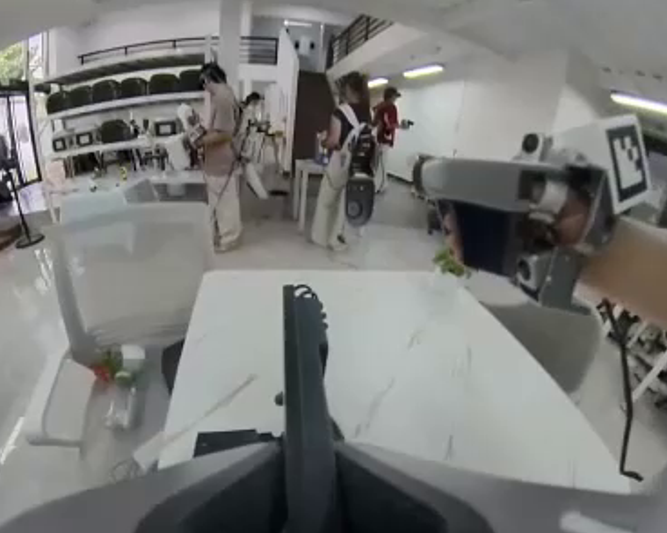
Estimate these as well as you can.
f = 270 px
(1) Find which of pixel (434, 452) and pixel (135, 325) lies farther from the camera.
Options: pixel (135, 325) | pixel (434, 452)
Solution: pixel (135, 325)
(2) Which has the larger distance to the camera, pixel (544, 421) or pixel (321, 225)?
Options: pixel (321, 225) | pixel (544, 421)
Solution: pixel (321, 225)
(3) Need the camera-distance difference: pixel (142, 354) minus pixel (254, 410).
Options: 5.9 in | 12.9 in
Solution: 12.9 in
(4) Estimate depth: pixel (352, 180).
Options: 45.2 in | 90.3 in
Solution: 90.3 in
(5) What is the direct line distance between pixel (142, 354) and pixel (135, 325)?
Options: 5.8 in | 3.5 in | 1.3 in | 2.2 in
Solution: 3.5 in
